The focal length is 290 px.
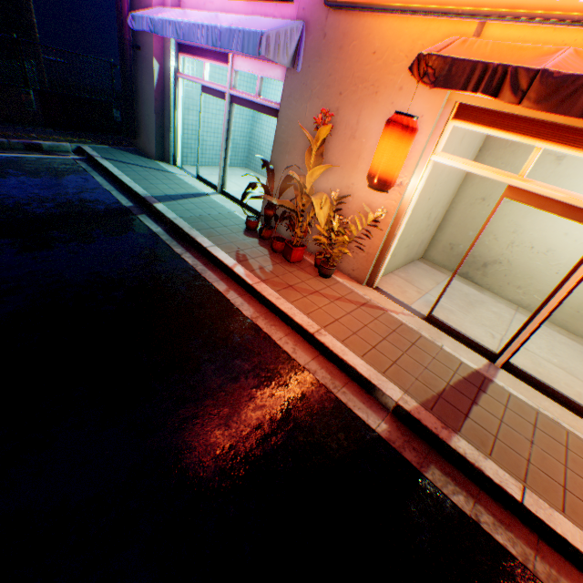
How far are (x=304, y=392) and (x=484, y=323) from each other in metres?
4.12

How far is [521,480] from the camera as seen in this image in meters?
3.02

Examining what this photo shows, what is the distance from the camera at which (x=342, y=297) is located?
5176mm

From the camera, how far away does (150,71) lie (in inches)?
324

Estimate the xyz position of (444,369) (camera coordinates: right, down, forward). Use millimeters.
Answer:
(2198, 1122, 4199)

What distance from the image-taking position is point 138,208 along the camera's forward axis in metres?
6.70

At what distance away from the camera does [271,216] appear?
5.39 meters

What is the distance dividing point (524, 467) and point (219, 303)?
4.27 metres

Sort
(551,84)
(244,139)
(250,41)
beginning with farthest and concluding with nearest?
(244,139) > (250,41) > (551,84)

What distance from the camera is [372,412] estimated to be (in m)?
3.54

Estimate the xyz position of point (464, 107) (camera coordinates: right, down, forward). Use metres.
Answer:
(2.38, -2.54, 4.01)

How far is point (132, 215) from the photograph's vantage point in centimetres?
637

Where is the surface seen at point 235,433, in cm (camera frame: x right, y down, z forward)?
(-57, 144, 295)

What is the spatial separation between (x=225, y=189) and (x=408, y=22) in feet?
18.3

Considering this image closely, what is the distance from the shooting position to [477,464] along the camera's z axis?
10.0ft

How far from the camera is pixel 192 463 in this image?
2637mm

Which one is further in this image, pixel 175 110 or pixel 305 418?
pixel 175 110

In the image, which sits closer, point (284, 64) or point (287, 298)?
point (287, 298)

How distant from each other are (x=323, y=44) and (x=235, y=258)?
395cm

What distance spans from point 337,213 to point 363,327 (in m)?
2.35

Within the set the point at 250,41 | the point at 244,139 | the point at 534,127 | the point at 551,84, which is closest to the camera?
the point at 551,84

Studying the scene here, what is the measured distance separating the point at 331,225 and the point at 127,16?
8.35 metres

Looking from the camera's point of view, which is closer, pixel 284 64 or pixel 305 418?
pixel 305 418
